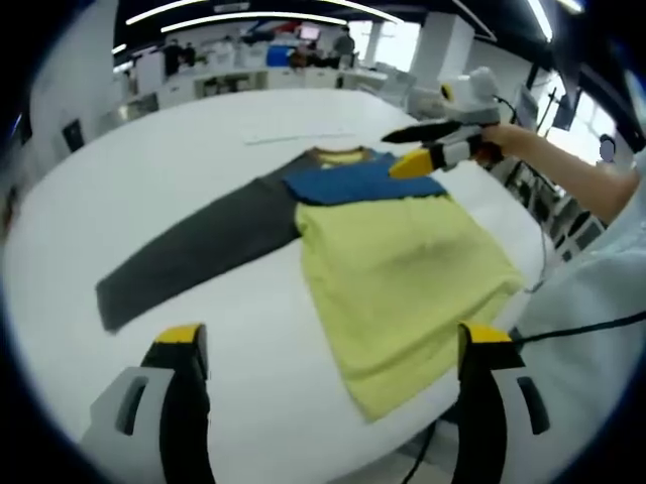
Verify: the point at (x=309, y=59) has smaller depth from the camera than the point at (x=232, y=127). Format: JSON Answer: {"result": false}
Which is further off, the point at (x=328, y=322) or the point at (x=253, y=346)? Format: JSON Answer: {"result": "point at (x=328, y=322)"}
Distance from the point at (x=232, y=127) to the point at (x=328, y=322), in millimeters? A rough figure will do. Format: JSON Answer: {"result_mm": 544}
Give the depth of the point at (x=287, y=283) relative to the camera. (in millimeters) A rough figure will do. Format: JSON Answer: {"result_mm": 232}
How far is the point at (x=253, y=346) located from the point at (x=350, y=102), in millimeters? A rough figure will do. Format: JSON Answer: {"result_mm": 937}
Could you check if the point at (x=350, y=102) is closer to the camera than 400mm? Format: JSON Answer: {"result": false}
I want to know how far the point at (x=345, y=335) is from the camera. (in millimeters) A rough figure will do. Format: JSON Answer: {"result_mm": 200}
